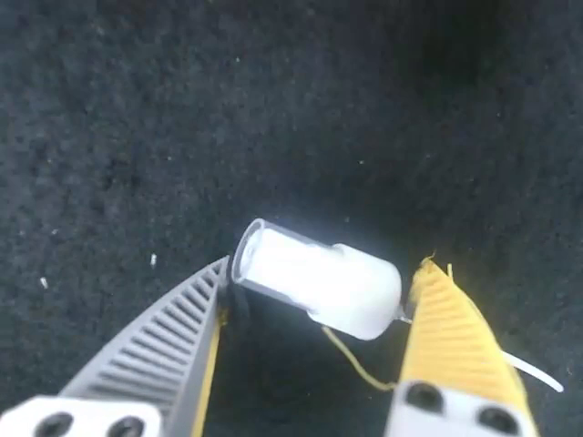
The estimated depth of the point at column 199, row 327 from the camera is 98 millimetres.
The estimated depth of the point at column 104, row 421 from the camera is 68 millimetres.
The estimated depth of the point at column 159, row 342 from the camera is 91 millimetres.
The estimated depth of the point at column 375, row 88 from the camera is 115 millimetres.
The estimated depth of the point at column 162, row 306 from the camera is 101 millimetres.
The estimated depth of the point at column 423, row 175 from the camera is 126 millimetres.
